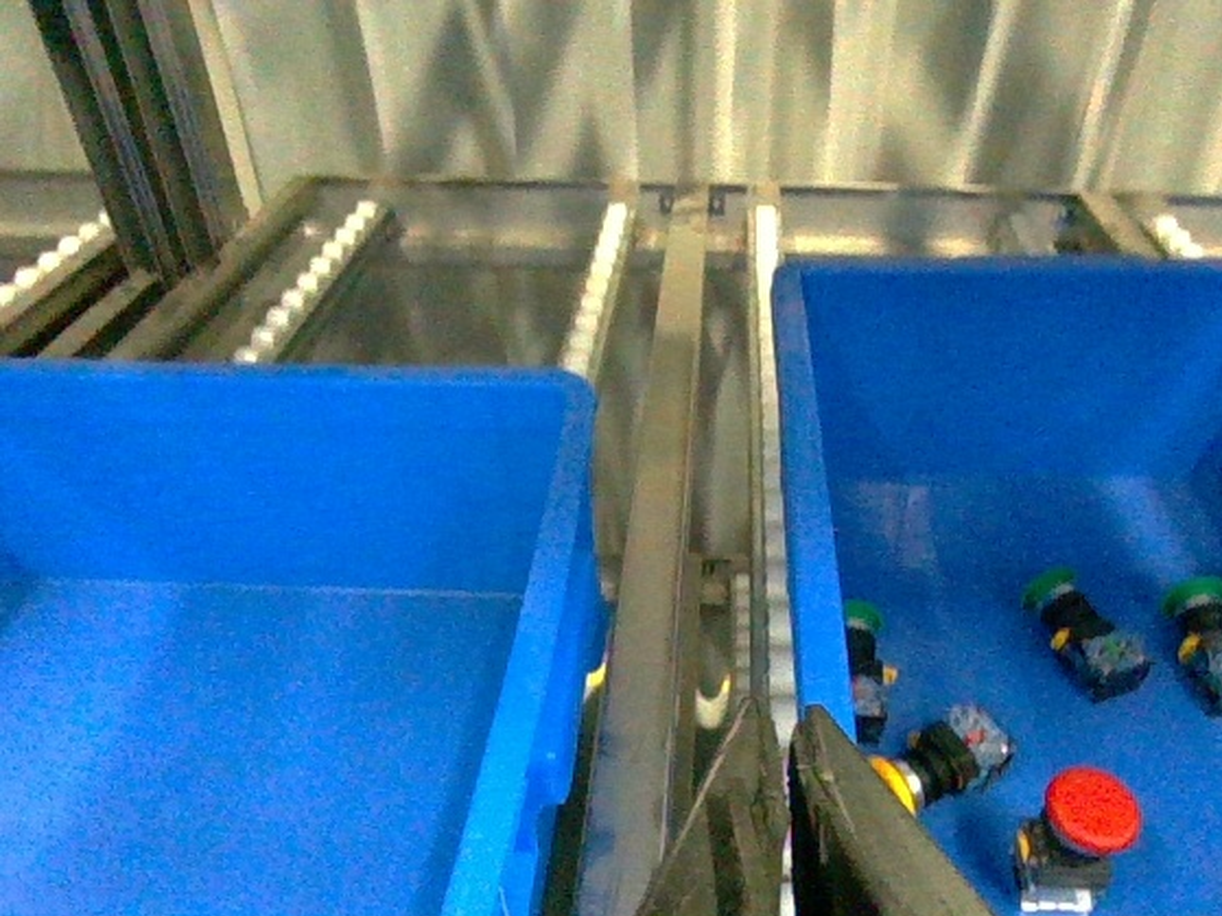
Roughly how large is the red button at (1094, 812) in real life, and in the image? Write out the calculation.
True size ≈ 4.1 cm
Edge pixels: (1046, 812), (1140, 812)
Size in pixels = 1140 - 1046 = 94 px
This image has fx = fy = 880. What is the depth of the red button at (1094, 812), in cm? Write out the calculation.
Depth = focal length × true size / size in pixels = 880 × 4.1 / 94 = 38.4 cm
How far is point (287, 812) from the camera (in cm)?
45.4
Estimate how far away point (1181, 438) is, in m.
0.64
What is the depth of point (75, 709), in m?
0.50
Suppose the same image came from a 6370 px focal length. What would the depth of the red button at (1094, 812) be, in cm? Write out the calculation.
Depth = focal length × true size / size in pixels = 6370 × 4.1 / 94 = 277.8 cm
